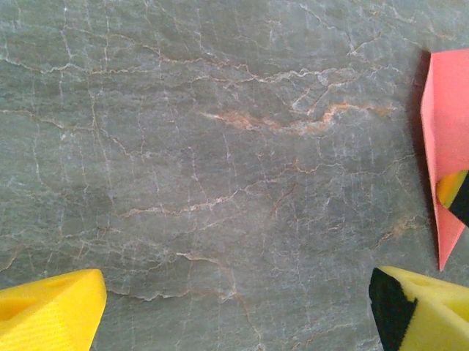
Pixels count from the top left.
Horizontally, the paper at 445,100 is offset from the gripper to the right.
In the end effector frame, the vertical misalignment between the approach axis and the paper at 445,100 is 1.8 centimetres up.
Depth-wise, along the approach, the paper at 445,100 lies in front of the fingers by 21.4 centimetres.
